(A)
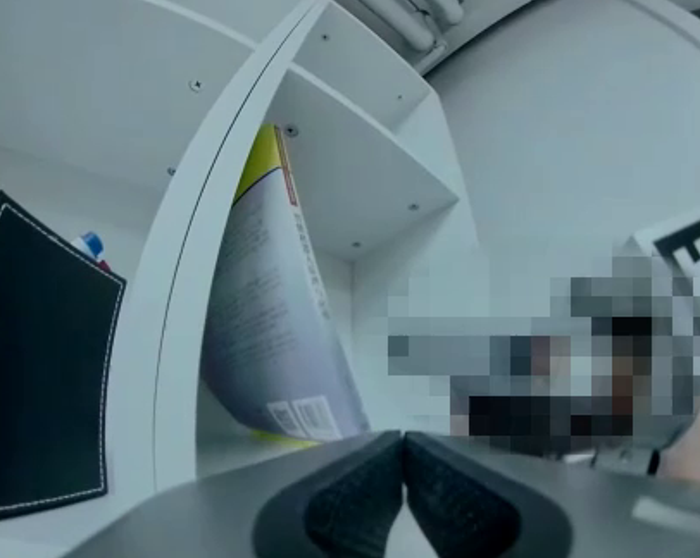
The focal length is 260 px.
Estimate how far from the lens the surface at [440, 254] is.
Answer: 34.2 centimeters
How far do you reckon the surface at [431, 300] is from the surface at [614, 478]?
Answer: 30.6 centimeters
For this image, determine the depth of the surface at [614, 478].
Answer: 3.1 centimeters
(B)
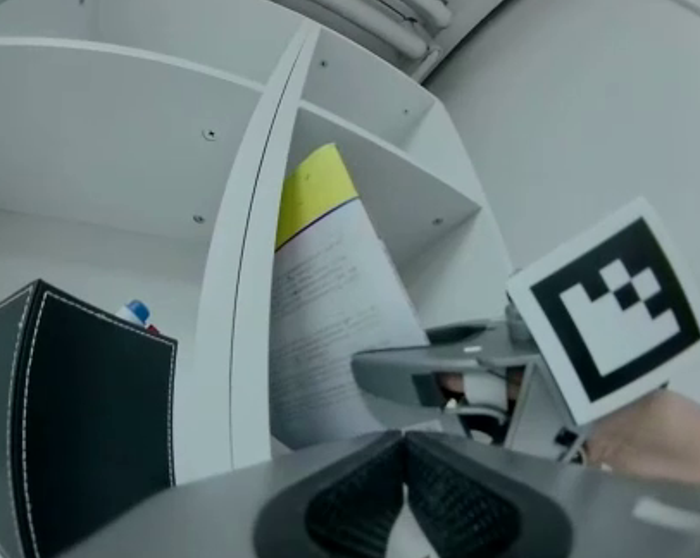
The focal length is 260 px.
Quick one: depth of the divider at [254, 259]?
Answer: 13.0 centimeters
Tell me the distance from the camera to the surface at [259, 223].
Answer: 14.1 centimeters
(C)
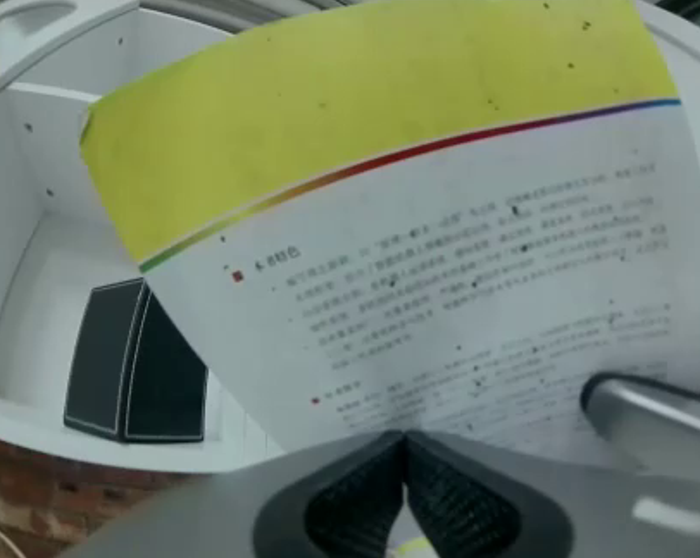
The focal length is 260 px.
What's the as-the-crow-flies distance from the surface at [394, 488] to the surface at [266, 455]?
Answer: 12.1 centimeters
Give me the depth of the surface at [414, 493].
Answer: 8.5 centimeters
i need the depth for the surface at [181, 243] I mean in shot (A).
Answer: 10.8 centimeters
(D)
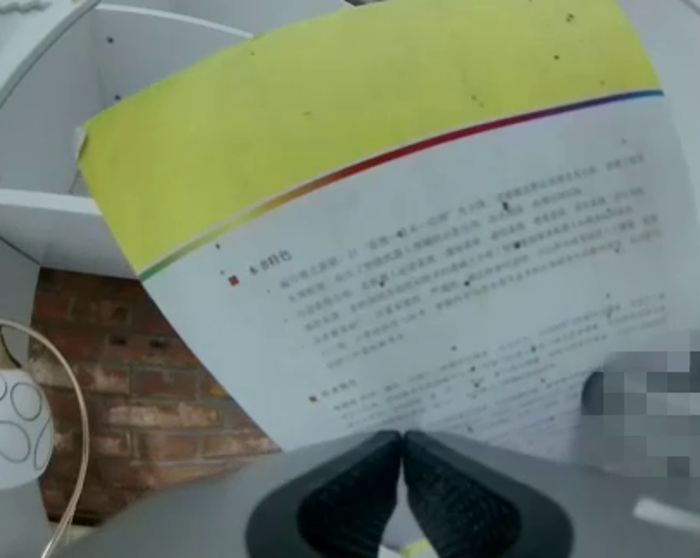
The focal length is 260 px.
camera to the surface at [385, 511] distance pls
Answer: 7.9 centimeters
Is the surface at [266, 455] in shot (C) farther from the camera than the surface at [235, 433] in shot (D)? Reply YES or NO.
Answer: NO
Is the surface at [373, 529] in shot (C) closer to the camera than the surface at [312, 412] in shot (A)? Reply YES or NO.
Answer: YES
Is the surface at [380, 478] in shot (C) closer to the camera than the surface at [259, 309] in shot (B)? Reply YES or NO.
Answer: YES
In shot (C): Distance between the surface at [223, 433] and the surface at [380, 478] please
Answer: 13.8 centimeters
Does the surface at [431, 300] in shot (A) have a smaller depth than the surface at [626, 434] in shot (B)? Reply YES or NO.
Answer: NO
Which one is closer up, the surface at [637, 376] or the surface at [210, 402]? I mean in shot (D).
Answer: the surface at [637, 376]
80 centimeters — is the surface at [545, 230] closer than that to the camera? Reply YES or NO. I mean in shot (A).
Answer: YES
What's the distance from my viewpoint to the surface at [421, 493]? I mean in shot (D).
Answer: 8.0 centimeters
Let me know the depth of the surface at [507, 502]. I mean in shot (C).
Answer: 4.0 centimeters
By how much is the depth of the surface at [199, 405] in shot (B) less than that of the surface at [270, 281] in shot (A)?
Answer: 9.8 centimeters
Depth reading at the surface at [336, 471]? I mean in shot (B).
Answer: 6.6 centimeters
